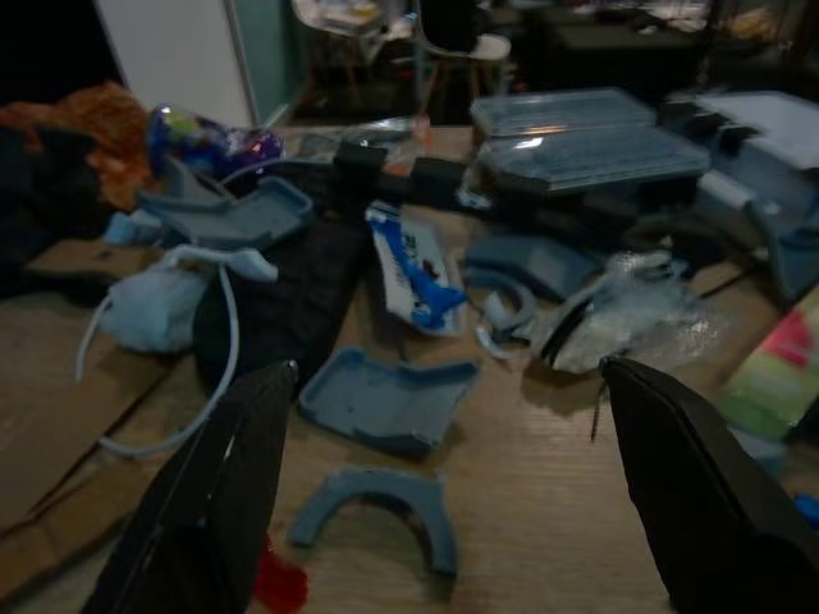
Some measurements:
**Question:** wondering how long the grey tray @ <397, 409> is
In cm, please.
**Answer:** ~7.3 cm

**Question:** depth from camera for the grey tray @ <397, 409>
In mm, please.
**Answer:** ~248 mm

